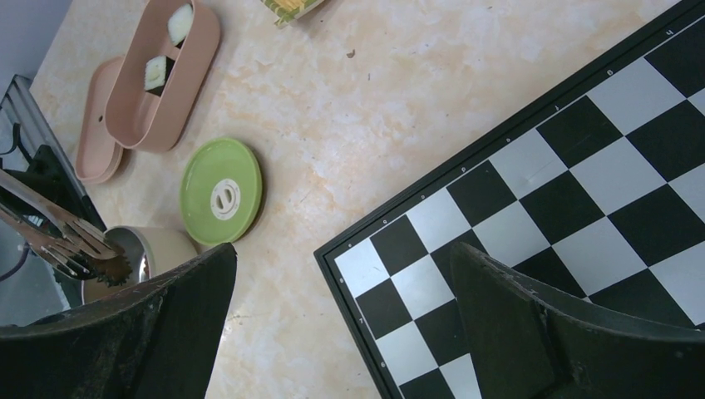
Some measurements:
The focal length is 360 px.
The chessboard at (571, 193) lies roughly 6.5 in from the fingertips.
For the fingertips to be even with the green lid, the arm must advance 7.2 in.
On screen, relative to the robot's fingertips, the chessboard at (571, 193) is higher.
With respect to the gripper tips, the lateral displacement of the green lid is 5.3 in left.
